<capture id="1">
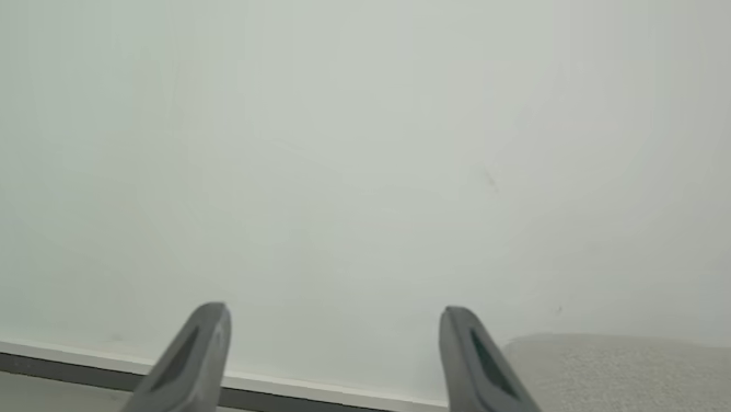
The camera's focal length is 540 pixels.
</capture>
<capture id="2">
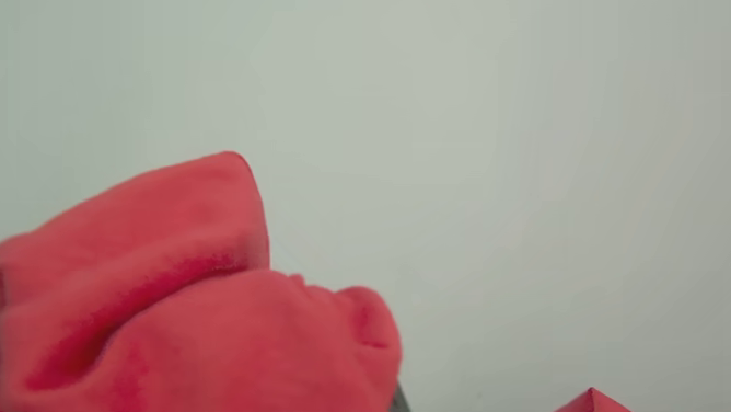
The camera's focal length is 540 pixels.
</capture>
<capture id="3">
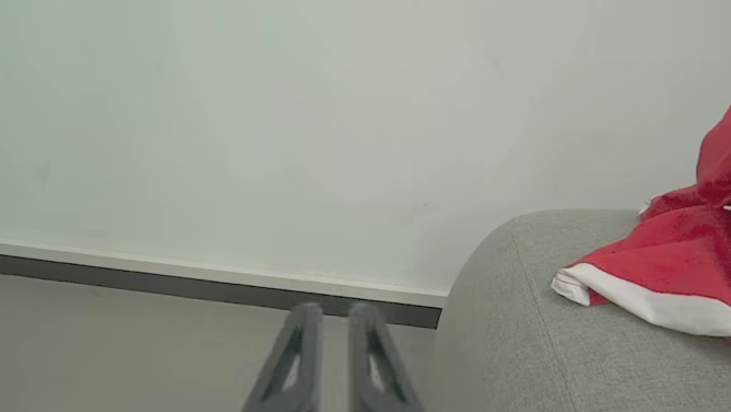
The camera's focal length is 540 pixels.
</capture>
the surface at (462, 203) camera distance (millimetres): 779
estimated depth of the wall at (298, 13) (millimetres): 691
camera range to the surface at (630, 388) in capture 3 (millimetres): 292
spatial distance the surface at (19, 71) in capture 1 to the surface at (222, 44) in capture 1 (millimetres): 298
